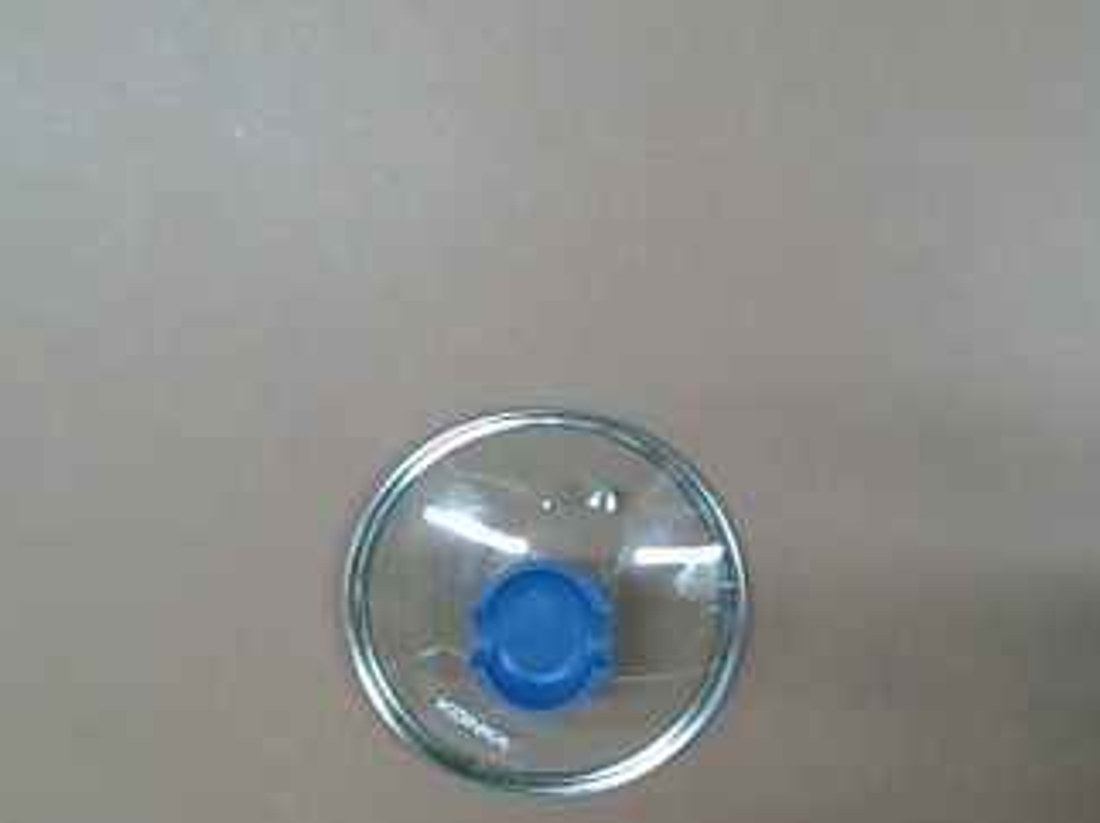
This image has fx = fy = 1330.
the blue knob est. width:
2.1 in
